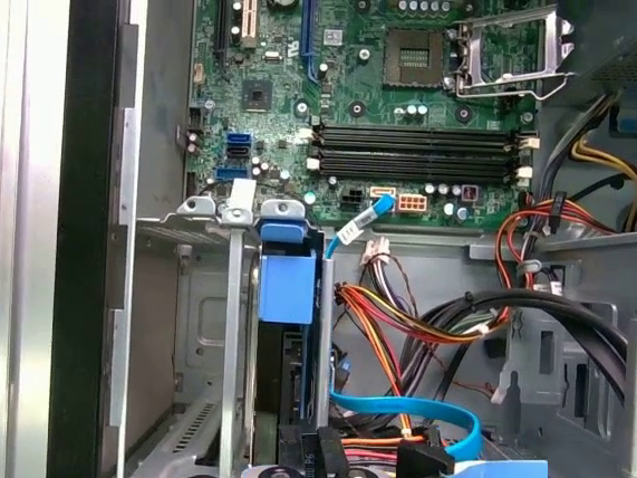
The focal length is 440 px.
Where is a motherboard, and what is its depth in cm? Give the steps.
Pixel: (328, 101)
Edge pixels: (190, 110), (534, 115)
Size in the image = √((534 - 190)² + (115 - 110)²) = 344 px
Actual size ≈ 23.9 cm
Depth = focal length · actual size / size in the image = 440 · 23.9 / 344 = 30.6 cm
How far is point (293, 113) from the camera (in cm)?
31.3
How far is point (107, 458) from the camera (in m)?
0.165
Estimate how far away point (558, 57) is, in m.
0.280
